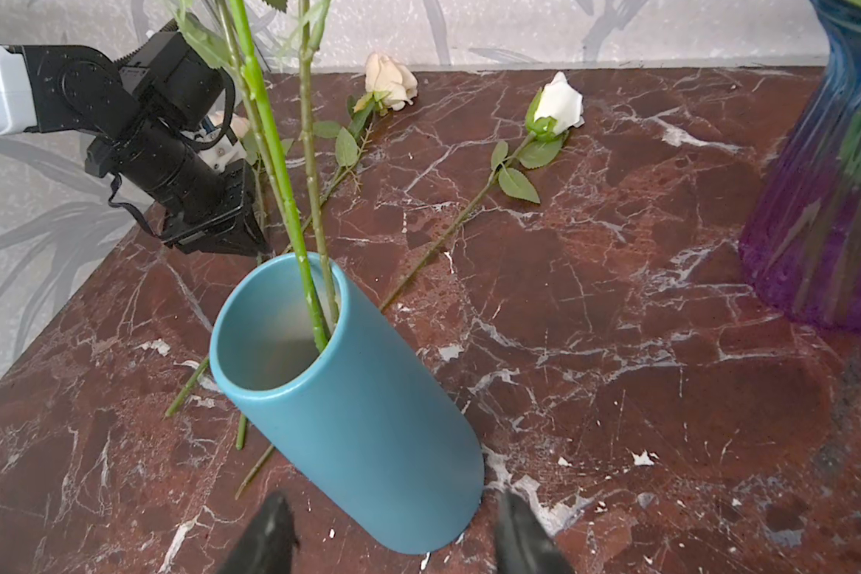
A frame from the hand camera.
teleop check: sideways distance from claw to the teal vase seen at [355, 420]? Answer: Left: 1.1 cm
After going 4.6 cm forward, am I still short of the teal vase seen at [355, 420]? Answer: Yes
